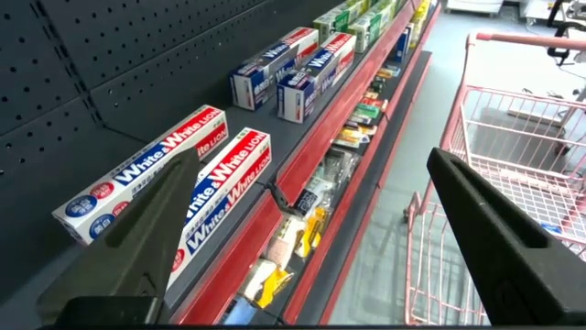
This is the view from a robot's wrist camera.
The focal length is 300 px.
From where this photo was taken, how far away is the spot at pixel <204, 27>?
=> That's 60.9 cm.
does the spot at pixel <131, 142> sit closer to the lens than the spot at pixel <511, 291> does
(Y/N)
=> N
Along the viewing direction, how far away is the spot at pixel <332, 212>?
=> Looks like 85.6 cm.
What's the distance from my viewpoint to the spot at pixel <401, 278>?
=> 125.6 cm, roughly.
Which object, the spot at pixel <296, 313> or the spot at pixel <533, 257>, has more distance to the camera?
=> The spot at pixel <296, 313> lies farther out.
